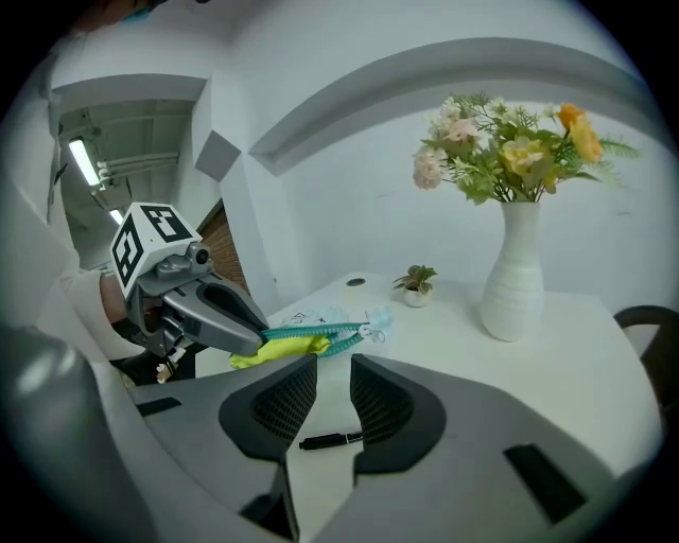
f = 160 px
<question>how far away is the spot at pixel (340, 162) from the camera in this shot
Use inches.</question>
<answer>23 in</answer>
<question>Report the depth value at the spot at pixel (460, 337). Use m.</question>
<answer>0.22 m</answer>
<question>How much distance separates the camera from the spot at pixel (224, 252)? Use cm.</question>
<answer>150 cm</answer>
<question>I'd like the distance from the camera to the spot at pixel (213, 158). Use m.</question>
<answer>0.64 m</answer>
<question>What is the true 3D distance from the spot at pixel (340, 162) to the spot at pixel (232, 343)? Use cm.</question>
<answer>72 cm</answer>
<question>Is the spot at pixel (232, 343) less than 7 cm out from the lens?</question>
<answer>No</answer>
